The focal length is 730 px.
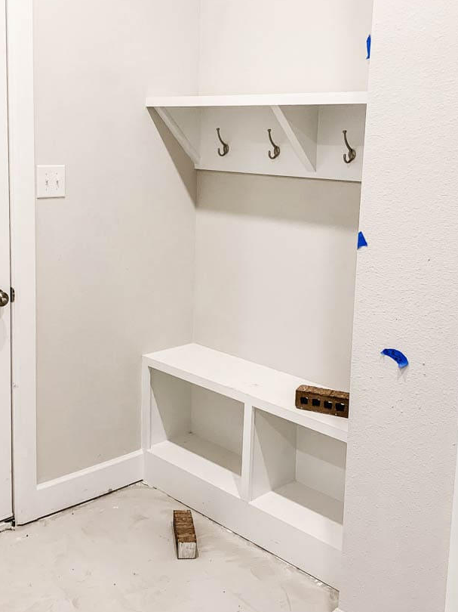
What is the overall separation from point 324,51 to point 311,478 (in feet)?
5.11

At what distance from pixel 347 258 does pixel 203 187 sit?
2.61 ft

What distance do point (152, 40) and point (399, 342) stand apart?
5.21 feet

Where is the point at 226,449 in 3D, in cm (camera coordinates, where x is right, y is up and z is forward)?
(-1, -60, 314)

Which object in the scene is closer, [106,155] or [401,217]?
[401,217]

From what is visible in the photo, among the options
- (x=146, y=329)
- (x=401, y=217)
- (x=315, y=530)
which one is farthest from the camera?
(x=146, y=329)

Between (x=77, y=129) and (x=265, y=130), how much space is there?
0.69 m

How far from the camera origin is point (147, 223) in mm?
2919

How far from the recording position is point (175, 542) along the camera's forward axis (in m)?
2.65

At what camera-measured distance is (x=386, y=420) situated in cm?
195

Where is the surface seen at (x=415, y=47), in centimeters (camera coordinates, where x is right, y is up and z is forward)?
(45, 62, 174)

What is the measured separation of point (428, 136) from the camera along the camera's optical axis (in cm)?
175

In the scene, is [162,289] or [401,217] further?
[162,289]

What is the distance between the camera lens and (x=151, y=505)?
2.93 m

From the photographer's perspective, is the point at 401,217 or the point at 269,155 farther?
the point at 269,155

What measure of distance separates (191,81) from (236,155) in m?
0.39

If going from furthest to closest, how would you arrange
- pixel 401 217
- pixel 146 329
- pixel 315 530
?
1. pixel 146 329
2. pixel 315 530
3. pixel 401 217

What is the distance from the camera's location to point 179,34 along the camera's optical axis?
112 inches

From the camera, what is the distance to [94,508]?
2.88m

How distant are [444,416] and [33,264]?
148 centimetres

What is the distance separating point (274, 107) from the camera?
2372 mm

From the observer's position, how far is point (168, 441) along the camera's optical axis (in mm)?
3184

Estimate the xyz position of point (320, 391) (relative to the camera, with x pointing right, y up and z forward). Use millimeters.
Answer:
(306, -283, 2506)
